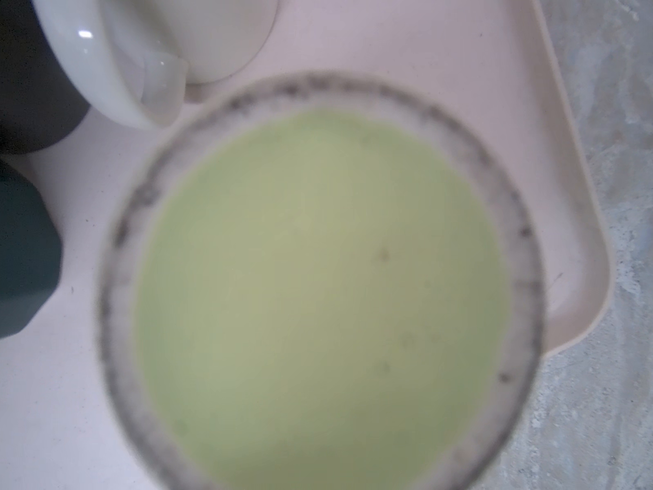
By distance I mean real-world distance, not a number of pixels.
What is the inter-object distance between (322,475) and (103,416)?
0.413ft

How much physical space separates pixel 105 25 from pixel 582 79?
20.7cm

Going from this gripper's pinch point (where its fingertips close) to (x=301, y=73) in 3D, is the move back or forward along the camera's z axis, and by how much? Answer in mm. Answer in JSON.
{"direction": "forward", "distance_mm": 43}

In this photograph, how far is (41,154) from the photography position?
0.126 metres

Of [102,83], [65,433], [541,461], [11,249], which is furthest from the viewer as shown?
[541,461]

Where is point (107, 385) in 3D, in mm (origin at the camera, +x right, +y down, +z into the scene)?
(-99, 59, 120)

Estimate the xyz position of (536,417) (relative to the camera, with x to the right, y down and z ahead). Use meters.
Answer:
(0.119, 0.092, 0.149)

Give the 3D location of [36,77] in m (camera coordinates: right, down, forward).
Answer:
(-0.105, -0.057, 0.103)

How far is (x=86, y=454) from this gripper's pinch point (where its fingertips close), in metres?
0.127

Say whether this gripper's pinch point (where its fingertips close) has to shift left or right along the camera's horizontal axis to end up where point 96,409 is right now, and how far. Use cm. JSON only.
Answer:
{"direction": "left", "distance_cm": 11.0}

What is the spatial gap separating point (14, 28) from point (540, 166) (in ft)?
0.719

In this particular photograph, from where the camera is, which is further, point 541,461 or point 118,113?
point 541,461

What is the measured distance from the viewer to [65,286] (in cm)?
12.6

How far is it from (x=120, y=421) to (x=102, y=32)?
141 millimetres

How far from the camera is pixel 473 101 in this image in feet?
0.466

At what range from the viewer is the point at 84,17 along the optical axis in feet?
0.228

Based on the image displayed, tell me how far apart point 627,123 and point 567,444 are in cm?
17.0

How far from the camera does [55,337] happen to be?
12.5 cm

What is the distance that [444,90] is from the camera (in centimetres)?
14.1

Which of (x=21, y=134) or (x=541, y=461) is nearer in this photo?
(x=21, y=134)

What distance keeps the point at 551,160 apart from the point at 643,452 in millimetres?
171

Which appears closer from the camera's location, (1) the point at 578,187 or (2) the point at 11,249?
(2) the point at 11,249

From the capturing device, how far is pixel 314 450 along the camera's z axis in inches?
2.68

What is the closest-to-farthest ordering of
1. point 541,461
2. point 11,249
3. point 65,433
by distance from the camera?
1. point 11,249
2. point 65,433
3. point 541,461

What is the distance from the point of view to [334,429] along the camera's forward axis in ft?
0.247

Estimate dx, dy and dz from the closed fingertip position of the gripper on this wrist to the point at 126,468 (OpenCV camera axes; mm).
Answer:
(-98, 47, 37)

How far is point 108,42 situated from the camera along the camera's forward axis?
74mm
